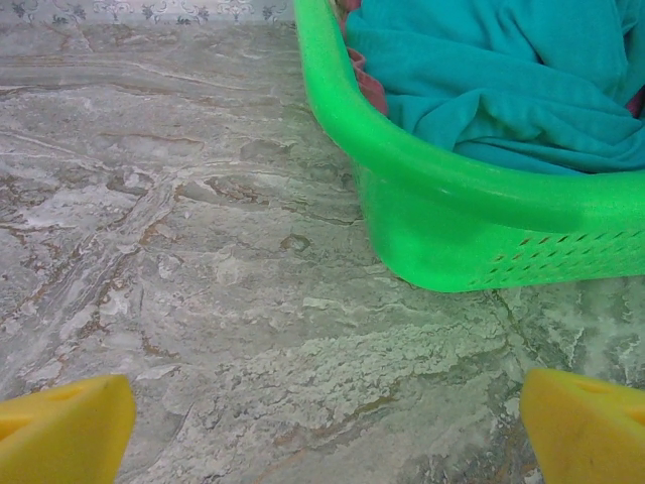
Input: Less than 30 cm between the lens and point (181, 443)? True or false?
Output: true
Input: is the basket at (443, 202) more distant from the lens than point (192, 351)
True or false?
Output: false
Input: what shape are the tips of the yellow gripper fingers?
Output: tapered with blunt ends
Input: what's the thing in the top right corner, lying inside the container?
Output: a teal piece of cloth
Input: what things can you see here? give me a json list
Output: ["green plastic basket", "teal cloth", "reddish-pink cloth", "grey marble-patterned surface", "yellow gripper fingers"]
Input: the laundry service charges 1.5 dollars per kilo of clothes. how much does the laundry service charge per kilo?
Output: it charges 1.5 dollars per kilo.
